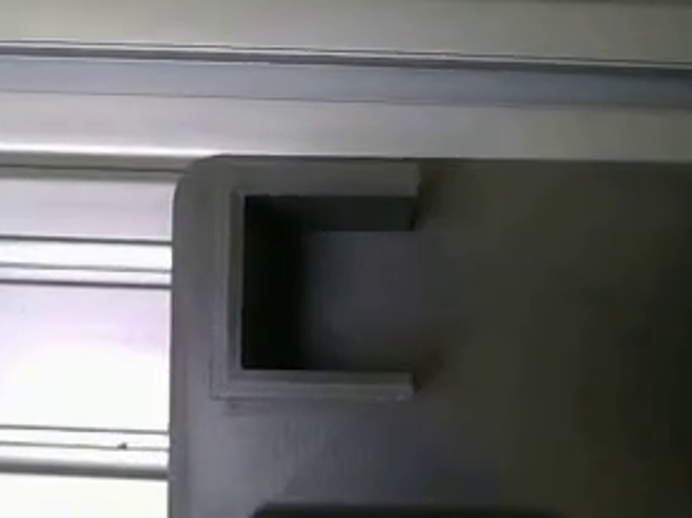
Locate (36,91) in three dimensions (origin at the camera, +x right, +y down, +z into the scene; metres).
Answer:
(-0.064, -0.034, 0.202)

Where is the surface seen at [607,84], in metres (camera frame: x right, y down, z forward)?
(0.053, -0.035, 0.199)

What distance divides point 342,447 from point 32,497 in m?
0.067

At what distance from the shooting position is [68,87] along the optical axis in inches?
8.00

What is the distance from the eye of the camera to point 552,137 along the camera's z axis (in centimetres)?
19.6

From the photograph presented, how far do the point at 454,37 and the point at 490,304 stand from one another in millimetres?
56

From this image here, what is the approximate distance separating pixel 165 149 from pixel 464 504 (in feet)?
0.311

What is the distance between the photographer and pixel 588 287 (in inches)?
7.42

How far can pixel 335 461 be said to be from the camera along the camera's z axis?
0.606 ft

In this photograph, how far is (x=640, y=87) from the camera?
0.199m

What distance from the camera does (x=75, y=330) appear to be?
19.6cm

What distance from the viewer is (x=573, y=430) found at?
18.5cm

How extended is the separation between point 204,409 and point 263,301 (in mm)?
30

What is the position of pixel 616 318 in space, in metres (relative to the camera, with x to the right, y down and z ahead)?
(0.054, 0.012, 0.187)

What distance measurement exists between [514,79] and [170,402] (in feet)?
0.315

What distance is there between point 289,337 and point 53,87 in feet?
0.239

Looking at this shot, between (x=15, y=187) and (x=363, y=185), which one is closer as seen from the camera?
(x=363, y=185)

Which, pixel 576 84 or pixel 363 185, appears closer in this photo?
pixel 363 185

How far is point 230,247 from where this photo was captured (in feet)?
0.500

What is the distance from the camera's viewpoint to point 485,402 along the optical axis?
18.6 centimetres
